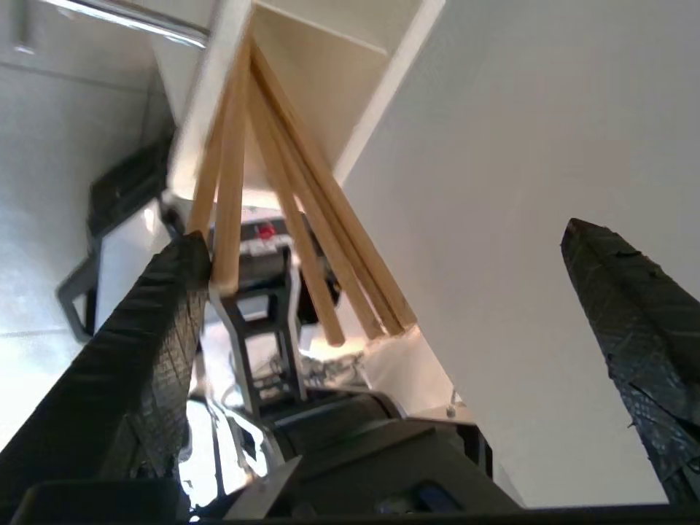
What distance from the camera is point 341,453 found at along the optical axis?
0.479 meters

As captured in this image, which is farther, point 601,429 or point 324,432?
point 324,432

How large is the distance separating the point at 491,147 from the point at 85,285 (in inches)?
26.13

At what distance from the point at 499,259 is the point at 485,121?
5.8cm

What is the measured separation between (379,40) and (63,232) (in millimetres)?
862

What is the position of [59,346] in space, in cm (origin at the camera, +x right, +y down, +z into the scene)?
(-65.6, 19.0, 105.8)

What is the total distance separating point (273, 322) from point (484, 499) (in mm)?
533

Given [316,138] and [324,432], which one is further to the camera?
[324,432]

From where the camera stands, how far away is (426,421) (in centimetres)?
51.0

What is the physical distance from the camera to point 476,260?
0.647 ft

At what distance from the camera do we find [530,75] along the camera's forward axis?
0.601ft

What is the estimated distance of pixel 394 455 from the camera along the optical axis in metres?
0.465

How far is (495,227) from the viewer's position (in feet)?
0.635

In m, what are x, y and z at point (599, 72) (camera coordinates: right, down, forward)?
(0.087, -0.066, 0.164)

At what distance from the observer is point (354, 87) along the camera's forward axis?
21.0cm

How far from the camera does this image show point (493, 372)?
0.192m

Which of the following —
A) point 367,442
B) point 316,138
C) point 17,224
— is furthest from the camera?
point 17,224

